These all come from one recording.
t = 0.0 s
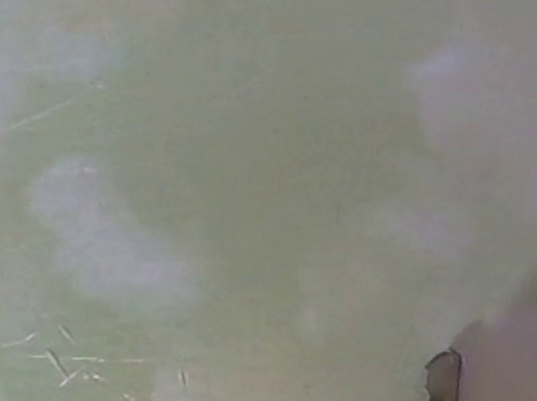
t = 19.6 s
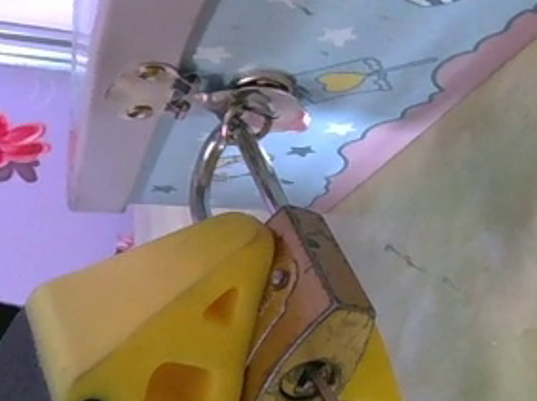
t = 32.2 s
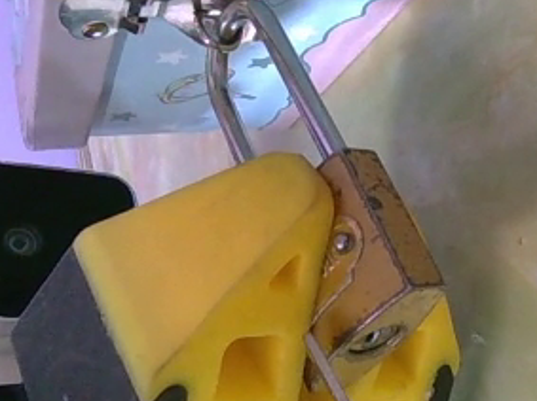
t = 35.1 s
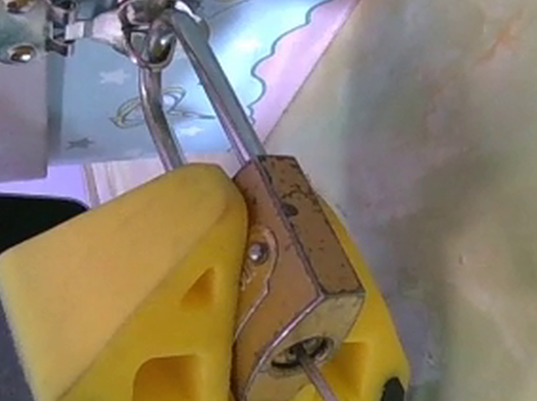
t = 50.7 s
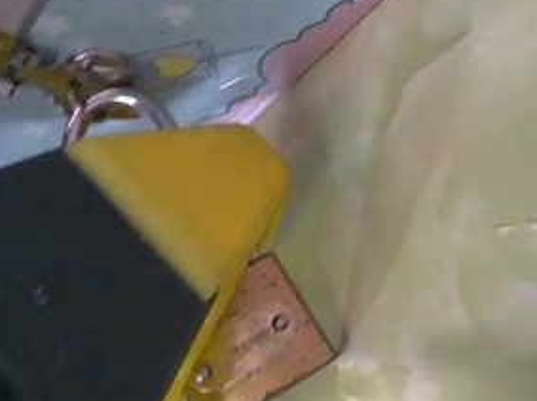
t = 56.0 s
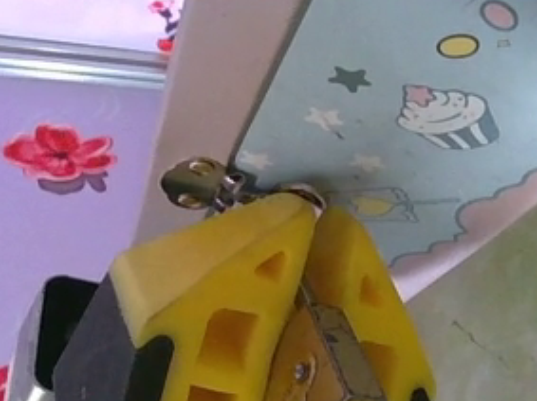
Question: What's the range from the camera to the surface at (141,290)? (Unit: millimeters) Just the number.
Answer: 132

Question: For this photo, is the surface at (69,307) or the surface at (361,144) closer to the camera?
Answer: surface at (361,144)

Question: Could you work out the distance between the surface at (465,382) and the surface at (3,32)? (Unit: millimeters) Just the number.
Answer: 802

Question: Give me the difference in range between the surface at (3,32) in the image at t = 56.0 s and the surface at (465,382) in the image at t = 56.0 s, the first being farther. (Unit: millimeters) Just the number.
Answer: 671

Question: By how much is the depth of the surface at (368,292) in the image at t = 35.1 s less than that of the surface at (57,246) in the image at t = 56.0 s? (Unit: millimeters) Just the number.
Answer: 739

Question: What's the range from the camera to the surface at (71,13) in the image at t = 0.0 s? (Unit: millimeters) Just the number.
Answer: 103

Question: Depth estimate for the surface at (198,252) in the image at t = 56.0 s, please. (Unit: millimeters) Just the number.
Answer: 135

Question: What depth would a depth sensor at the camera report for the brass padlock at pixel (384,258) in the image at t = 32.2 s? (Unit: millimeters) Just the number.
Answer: 101

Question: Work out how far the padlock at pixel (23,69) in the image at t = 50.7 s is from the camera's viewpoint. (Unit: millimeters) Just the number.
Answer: 160

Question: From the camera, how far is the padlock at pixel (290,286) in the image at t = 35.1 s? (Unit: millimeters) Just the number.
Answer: 97

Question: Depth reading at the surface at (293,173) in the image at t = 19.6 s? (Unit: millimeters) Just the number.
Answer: 196

